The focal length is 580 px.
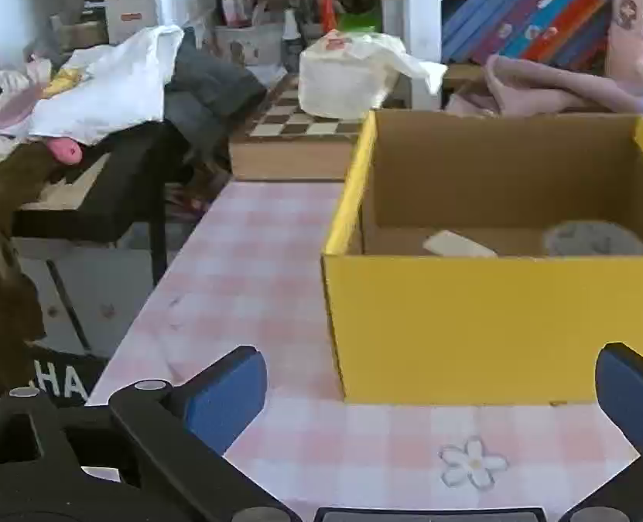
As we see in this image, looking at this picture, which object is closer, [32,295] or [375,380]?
[375,380]

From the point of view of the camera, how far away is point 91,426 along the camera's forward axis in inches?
3.50

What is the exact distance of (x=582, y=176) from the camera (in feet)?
1.495

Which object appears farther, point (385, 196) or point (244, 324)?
point (385, 196)

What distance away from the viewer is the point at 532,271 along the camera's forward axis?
0.926 ft

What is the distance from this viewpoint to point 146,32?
2.356 ft

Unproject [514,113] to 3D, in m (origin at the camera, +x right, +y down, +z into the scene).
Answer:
(0.223, -0.172, 0.630)

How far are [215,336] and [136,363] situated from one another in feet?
0.213

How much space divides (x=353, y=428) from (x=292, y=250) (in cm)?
20.6

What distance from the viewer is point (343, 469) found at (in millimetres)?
327

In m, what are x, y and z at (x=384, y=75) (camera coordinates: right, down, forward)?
(0.063, -0.196, 0.587)

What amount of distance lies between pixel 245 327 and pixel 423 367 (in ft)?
0.517

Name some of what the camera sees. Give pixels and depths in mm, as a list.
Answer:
- tablecloth [246, 274]: 496 mm
- tissue pack [347, 77]: 594 mm
- yellow box [531, 321]: 302 mm

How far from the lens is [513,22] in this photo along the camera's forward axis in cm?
74.6

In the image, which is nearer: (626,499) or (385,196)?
(626,499)

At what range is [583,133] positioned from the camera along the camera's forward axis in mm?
436

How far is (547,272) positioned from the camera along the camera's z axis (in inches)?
11.08

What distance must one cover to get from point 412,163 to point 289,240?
0.133 meters
